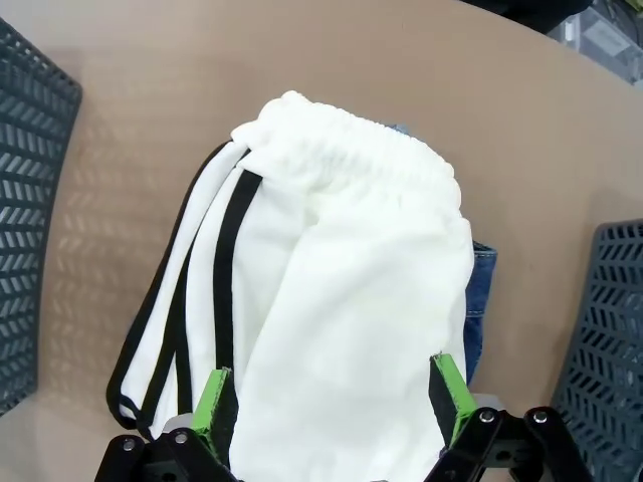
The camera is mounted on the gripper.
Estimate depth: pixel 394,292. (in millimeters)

About 160 millimeters from the camera.

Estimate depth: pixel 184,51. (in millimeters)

About 230 millimeters from the camera.

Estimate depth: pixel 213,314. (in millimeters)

About 163 millimeters from the camera.

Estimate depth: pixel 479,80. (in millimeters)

About 235 millimeters from the camera.

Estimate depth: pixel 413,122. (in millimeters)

About 236 millimeters from the camera.

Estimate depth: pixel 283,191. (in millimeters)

About 159 millimeters from the camera.

